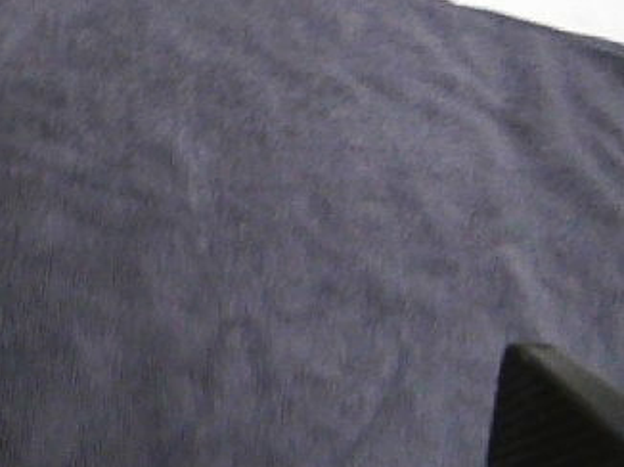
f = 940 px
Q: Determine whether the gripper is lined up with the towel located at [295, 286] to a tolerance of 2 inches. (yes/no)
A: No.
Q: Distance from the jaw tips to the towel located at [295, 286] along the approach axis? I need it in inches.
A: Around 7.4 inches.
